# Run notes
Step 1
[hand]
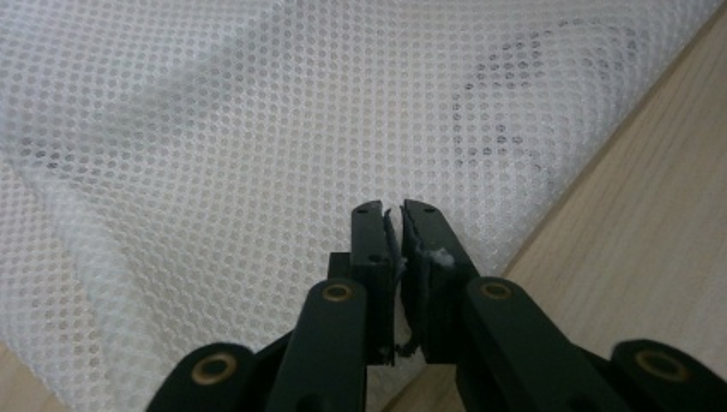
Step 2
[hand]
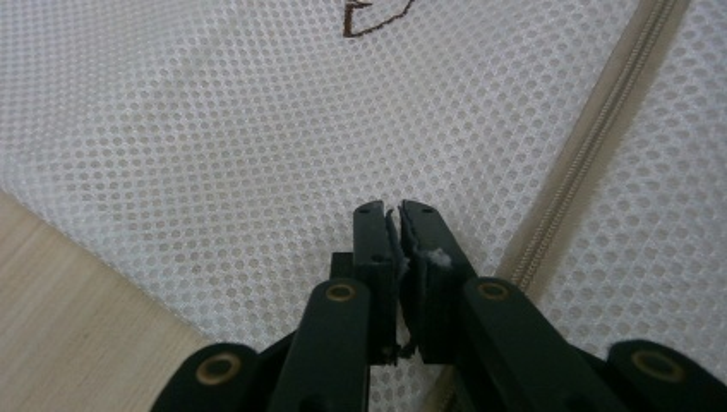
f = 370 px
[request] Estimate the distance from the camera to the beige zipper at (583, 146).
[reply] about 12.8 centimetres
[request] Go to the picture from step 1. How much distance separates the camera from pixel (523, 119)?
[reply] about 14.1 centimetres
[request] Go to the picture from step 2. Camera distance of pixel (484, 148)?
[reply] about 13.9 centimetres
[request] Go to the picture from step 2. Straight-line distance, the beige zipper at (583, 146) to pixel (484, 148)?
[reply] about 3.3 centimetres
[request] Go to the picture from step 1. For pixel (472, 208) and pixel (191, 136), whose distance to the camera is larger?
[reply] pixel (191, 136)
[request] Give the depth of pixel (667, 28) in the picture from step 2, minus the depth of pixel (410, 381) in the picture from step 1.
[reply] 2.8 centimetres
